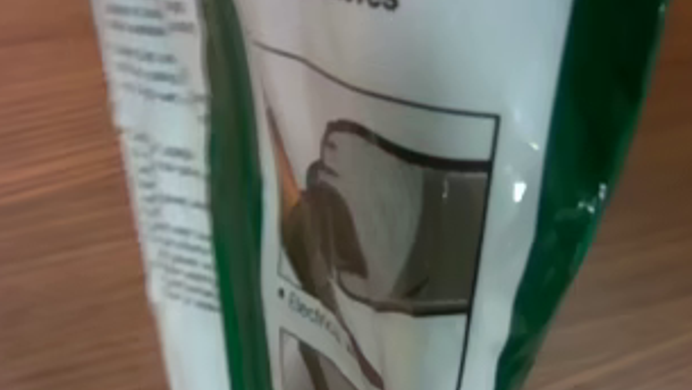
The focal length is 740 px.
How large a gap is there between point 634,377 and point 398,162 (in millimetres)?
268

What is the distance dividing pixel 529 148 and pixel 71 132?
0.751 ft

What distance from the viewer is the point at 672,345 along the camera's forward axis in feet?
0.997

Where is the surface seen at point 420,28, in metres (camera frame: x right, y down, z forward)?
(0.006, -0.014, 0.062)

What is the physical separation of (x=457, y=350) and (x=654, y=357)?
26.7 cm

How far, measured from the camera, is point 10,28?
0.265 metres

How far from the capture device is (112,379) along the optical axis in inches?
9.99

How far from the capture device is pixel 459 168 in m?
0.066

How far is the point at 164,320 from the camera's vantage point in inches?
9.83

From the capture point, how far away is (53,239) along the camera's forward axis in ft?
0.842

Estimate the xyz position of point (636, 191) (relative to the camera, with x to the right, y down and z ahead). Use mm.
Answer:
(128, -1, 312)

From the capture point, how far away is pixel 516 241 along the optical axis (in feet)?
0.216

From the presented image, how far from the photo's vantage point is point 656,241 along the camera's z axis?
0.310 meters

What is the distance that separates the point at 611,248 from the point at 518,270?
0.258 meters

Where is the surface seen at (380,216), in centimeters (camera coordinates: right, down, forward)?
(0.4, 0.2, 7.3)

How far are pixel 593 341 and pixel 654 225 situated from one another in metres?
0.060

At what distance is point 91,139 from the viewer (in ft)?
0.869
